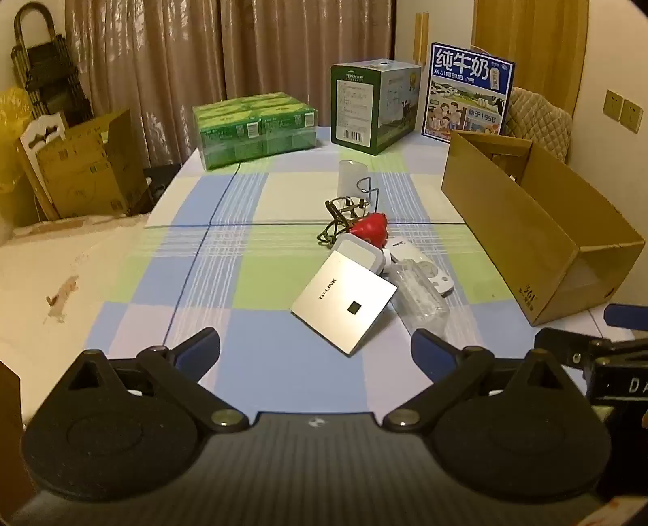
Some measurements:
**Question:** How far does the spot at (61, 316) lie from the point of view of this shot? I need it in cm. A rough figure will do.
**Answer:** approximately 63 centimeters

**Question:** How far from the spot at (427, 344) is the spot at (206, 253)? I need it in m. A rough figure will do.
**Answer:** approximately 0.37 meters

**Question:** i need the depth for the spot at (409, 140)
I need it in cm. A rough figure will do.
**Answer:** approximately 76 centimeters

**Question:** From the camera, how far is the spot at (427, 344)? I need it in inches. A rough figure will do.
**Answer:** approximately 5 inches

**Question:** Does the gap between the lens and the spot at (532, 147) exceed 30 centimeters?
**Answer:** yes

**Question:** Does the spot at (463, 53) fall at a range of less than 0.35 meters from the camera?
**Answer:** no

